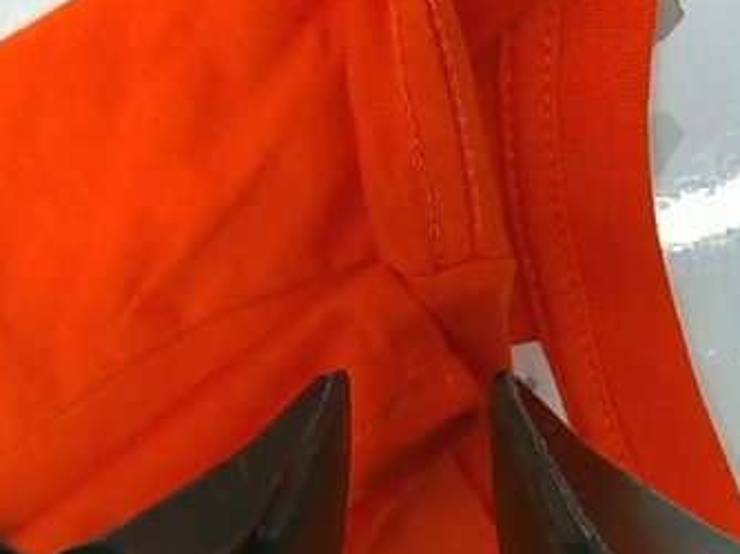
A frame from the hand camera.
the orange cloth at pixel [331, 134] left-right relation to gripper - Left
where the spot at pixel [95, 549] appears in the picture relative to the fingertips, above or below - Below
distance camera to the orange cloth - 0.163 m
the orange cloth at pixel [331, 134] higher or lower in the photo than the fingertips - Higher
